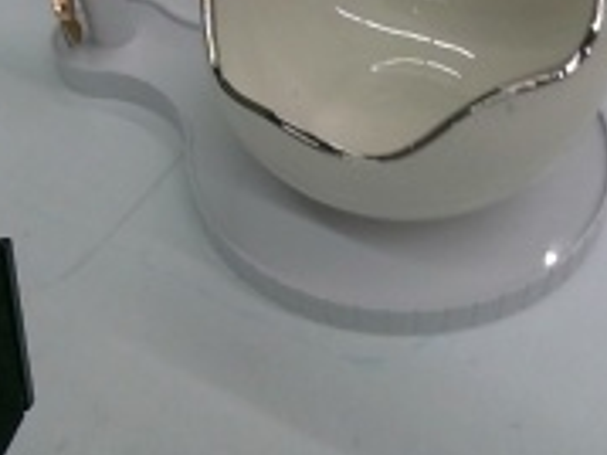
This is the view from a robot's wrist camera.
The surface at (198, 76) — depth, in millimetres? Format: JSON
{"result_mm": 320}
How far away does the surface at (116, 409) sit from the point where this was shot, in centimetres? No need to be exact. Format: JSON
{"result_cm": 24}
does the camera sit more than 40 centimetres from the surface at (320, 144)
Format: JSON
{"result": false}
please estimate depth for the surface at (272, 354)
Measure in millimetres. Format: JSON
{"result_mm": 252}
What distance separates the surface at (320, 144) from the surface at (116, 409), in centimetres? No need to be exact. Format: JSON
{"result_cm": 11}
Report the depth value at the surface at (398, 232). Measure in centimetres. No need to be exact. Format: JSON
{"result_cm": 26}
